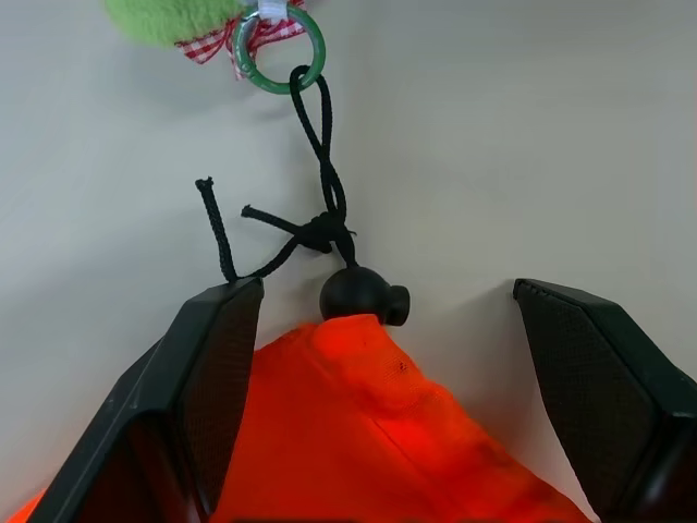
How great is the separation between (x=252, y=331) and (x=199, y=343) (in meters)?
0.029

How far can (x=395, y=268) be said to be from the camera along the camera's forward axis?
11.3 centimetres

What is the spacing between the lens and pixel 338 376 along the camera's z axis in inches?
3.61

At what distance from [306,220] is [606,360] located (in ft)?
0.250

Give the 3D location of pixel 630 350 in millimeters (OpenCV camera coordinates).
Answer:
(44, 14, 66)

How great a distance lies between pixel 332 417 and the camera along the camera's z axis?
9.4cm

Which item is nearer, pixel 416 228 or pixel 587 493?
pixel 587 493

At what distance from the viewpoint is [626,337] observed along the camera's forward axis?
6.9 cm

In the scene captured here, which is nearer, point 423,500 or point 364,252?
point 423,500

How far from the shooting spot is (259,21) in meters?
0.112

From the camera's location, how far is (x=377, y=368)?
89 millimetres

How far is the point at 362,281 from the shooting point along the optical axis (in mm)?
99

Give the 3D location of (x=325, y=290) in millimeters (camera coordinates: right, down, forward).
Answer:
(-6, 7, 103)

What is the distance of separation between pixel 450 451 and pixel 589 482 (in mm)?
25

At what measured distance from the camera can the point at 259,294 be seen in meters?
0.102

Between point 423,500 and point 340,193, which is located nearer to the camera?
point 423,500

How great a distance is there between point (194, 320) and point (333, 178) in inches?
2.25

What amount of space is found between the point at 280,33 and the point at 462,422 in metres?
0.108

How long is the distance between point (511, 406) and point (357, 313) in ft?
0.144

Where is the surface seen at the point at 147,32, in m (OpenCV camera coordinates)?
(-0.052, -0.060, 0.110)

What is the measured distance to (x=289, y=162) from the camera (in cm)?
12.1
